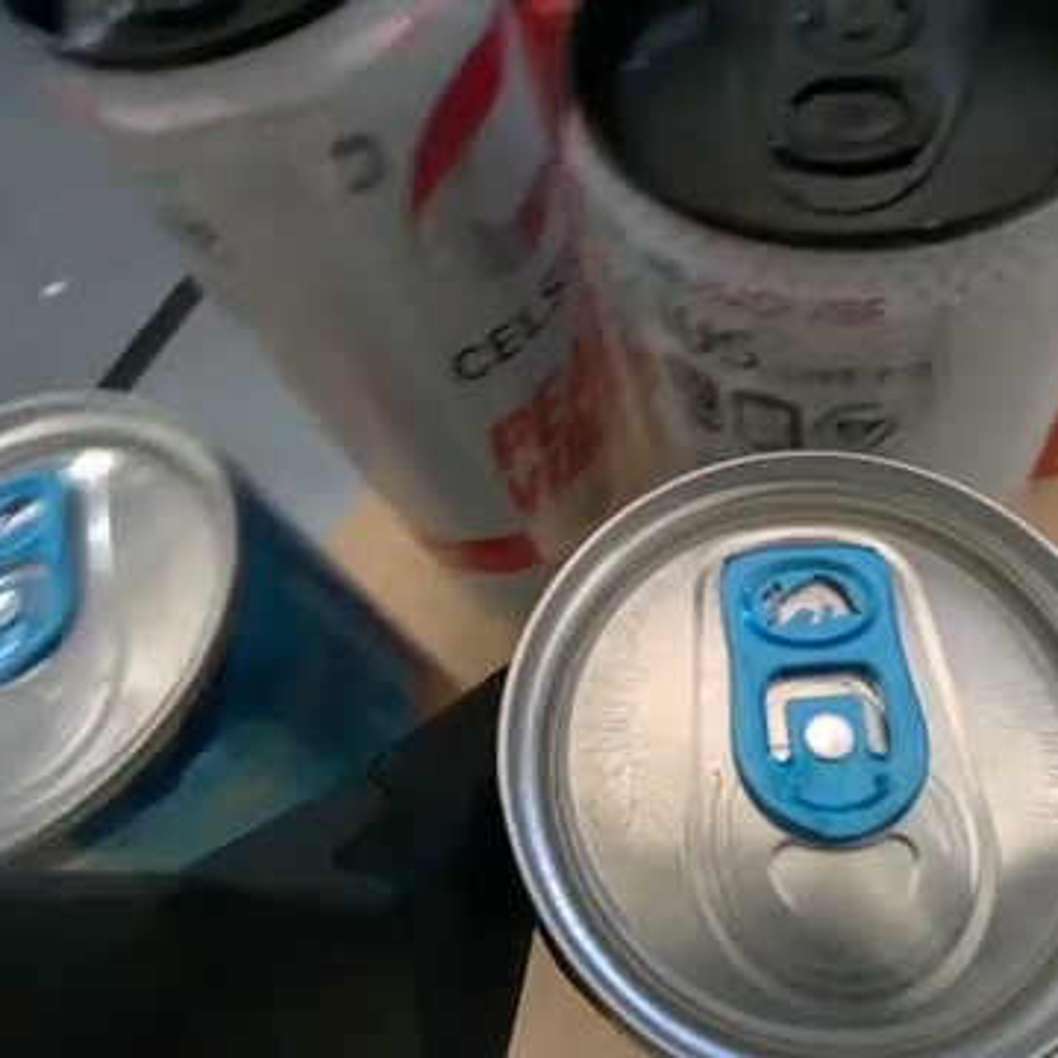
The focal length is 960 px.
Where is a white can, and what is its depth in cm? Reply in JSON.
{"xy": [327, 127], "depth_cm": 10.6}
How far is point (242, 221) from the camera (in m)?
0.115
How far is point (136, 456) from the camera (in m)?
0.108
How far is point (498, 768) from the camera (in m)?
0.078
